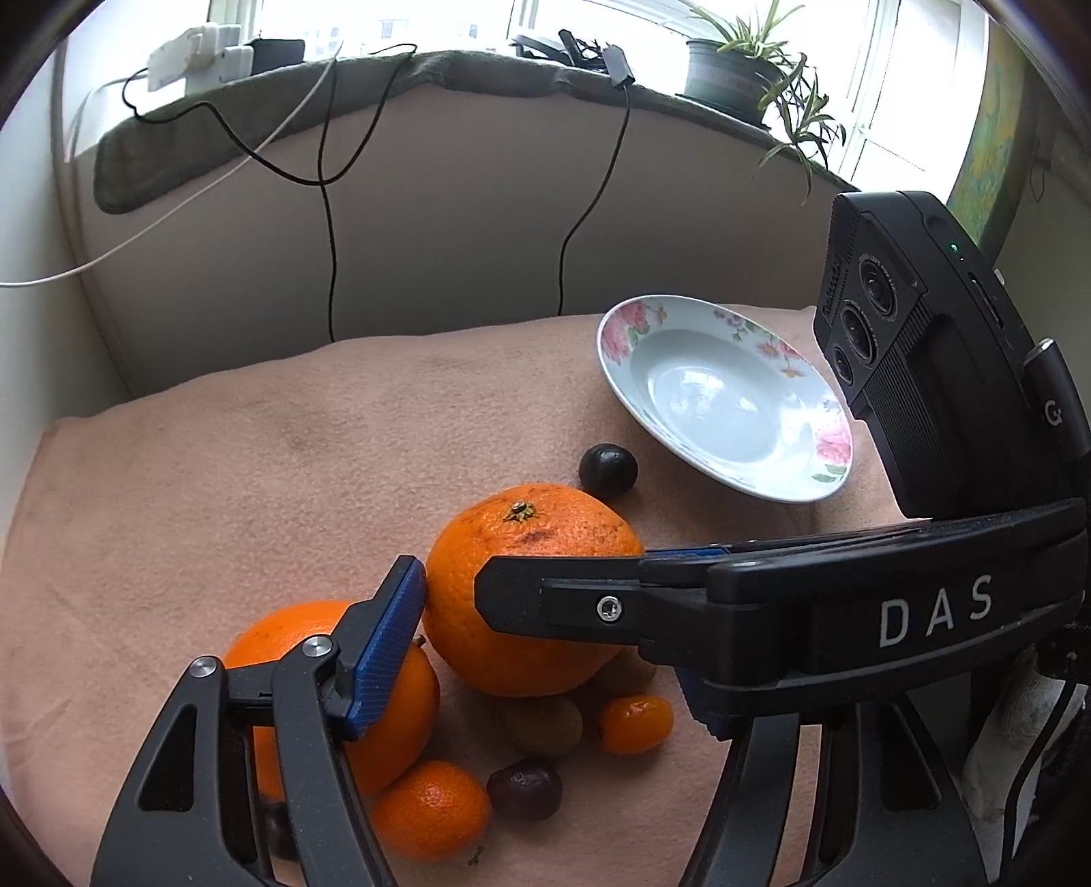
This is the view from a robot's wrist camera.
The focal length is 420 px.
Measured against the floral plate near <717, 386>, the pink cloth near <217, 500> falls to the left in the image.
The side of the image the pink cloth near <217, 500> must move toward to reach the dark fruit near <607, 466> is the right.
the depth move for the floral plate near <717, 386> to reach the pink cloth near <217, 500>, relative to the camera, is closer
